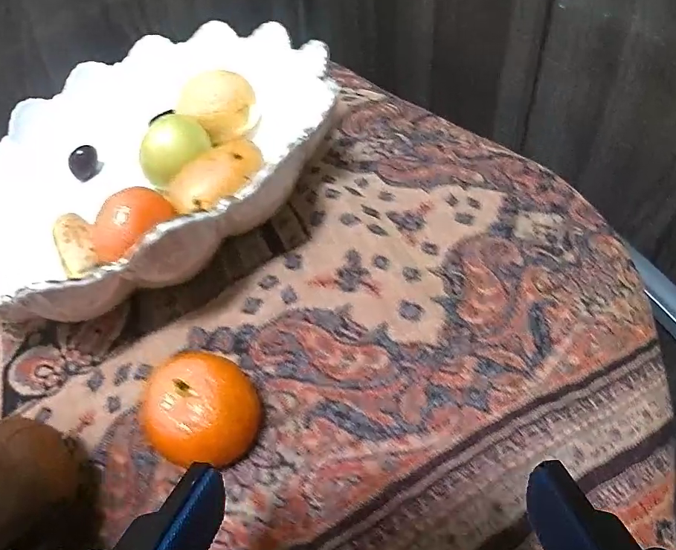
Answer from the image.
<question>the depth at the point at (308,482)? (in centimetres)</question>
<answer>Maybe 16.6 cm.</answer>
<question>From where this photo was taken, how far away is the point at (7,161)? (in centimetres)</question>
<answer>Looks like 28.7 cm.</answer>
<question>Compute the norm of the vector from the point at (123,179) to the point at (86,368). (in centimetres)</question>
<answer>My estimate is 15.3 cm.</answer>
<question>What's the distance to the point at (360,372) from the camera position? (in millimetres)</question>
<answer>Approximately 197 mm.</answer>
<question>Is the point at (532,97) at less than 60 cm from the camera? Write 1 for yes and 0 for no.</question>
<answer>1</answer>
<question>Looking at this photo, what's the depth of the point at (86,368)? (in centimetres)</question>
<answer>The depth is 21.2 cm.</answer>
